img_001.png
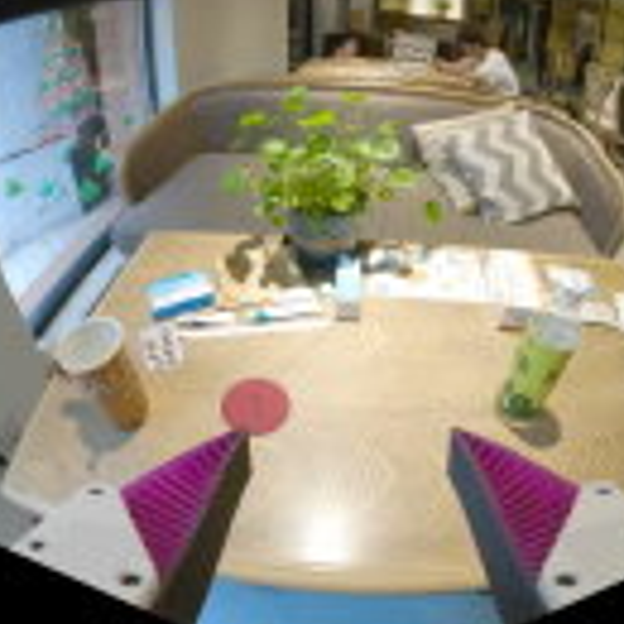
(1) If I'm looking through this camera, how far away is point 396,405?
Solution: 52.5 centimetres
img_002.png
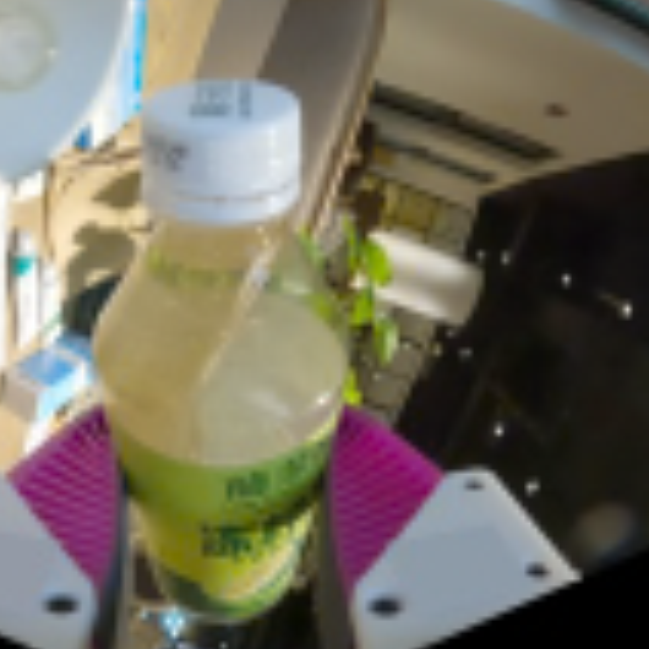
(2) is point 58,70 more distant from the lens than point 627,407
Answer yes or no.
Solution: no
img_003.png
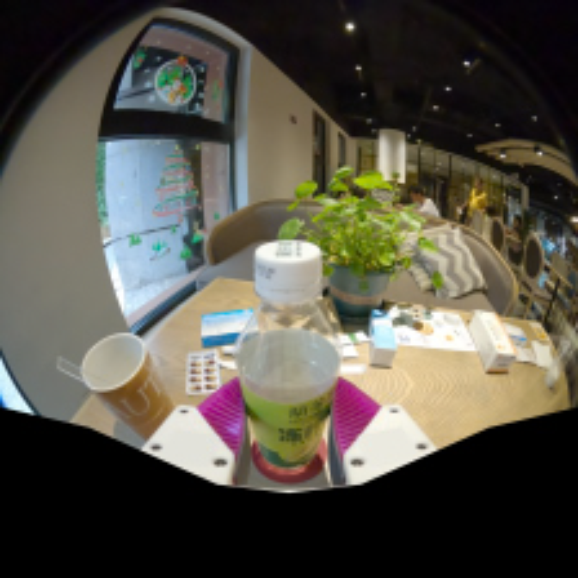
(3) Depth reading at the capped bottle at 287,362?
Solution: 9.2 centimetres
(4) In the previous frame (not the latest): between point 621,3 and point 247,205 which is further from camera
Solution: point 621,3
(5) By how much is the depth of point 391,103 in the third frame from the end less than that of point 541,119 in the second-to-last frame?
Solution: 130.4 centimetres
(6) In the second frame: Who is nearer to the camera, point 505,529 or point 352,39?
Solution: point 505,529
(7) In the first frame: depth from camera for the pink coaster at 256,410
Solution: 52.4 centimetres
